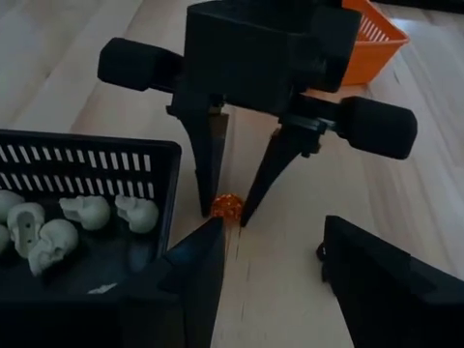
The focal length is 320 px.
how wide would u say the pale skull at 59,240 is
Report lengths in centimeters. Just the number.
2

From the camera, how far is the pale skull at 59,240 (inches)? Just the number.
7

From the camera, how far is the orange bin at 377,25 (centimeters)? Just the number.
34

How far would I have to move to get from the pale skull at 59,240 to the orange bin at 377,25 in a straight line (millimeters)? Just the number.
361

